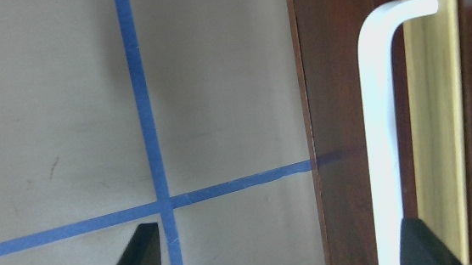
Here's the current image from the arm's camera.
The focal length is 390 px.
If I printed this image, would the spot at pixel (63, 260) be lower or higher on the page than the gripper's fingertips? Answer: lower
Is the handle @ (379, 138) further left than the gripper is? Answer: nope
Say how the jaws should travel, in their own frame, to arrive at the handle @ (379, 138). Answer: right by 44 millimeters, up by 35 millimeters, forward by 11 millimeters
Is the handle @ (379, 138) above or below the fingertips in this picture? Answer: above
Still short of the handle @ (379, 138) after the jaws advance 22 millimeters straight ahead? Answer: nope
